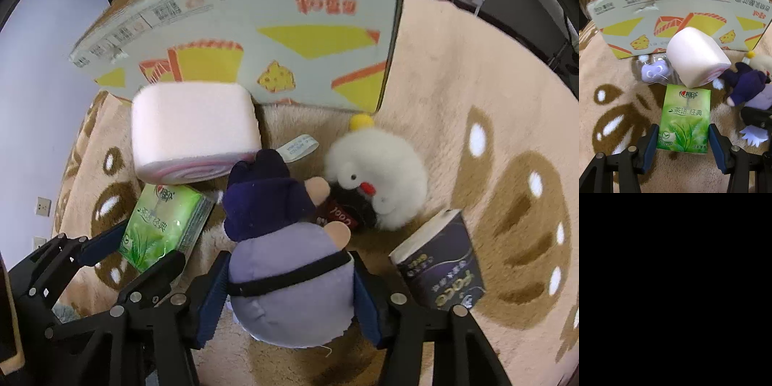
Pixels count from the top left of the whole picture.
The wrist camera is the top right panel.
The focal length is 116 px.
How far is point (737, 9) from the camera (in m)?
0.098
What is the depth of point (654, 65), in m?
0.156
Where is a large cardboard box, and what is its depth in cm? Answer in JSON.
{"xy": [681, 21], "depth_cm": 11.8}
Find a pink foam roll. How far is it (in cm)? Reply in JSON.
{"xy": [696, 59], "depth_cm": 9.2}
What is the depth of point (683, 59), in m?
0.098
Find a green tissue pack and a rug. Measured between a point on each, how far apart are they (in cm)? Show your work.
Green tissue pack: at (684, 121), depth ≈ 10.8 cm
Rug: at (592, 106), depth ≈ 14.2 cm
Difference in the image plane ≈ 14.8 cm
Depth difference = 14.2 - 10.8 = 3.4 cm
Distance = √(difference in the image plane² + depth difference²) = √(14.8² + 3.4²) = 15.2 cm
